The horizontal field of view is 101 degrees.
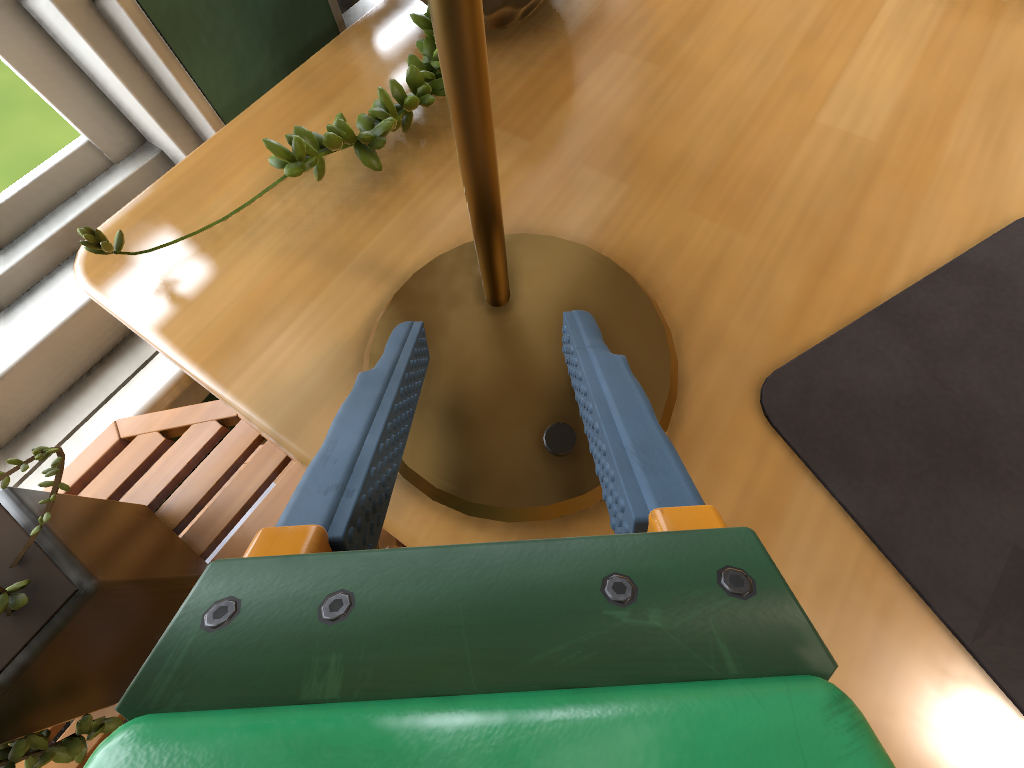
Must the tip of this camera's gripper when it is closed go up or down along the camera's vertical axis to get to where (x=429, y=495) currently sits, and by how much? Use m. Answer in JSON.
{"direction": "down", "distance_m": 0.066}

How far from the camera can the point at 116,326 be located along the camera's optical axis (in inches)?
16.85

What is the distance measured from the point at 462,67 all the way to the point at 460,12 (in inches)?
0.45

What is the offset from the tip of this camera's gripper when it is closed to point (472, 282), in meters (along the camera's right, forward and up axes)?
(-0.013, 0.046, 0.032)

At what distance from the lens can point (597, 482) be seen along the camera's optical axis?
6.83 inches

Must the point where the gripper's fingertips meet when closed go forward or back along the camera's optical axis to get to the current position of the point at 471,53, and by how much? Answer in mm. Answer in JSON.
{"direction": "back", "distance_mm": 64}

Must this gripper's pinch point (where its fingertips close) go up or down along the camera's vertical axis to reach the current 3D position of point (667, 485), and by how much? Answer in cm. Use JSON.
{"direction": "down", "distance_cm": 3.9}

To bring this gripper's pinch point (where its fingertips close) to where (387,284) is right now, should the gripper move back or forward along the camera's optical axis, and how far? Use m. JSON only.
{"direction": "forward", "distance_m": 0.071}

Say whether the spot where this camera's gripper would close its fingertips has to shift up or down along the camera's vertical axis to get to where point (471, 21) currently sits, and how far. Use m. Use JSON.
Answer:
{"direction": "up", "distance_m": 0.064}

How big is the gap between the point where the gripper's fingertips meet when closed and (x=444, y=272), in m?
0.068

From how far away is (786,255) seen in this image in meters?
0.232

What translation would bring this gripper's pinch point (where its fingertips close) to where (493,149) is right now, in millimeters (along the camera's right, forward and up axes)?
(1, -37, 53)

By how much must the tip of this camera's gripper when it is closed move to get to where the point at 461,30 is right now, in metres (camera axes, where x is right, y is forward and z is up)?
(-0.005, -0.069, 0.063)

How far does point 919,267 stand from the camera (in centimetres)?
22.5

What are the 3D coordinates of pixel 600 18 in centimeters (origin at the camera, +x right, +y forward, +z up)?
(6.6, 32.0, 27.4)

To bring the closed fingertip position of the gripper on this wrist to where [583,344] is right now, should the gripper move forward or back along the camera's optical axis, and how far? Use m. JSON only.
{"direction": "back", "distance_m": 0.029}

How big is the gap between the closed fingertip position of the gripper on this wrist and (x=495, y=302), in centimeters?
4.1

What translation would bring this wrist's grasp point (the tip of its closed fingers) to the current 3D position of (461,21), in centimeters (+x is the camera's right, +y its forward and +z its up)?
(-0.5, -7.0, 6.3)
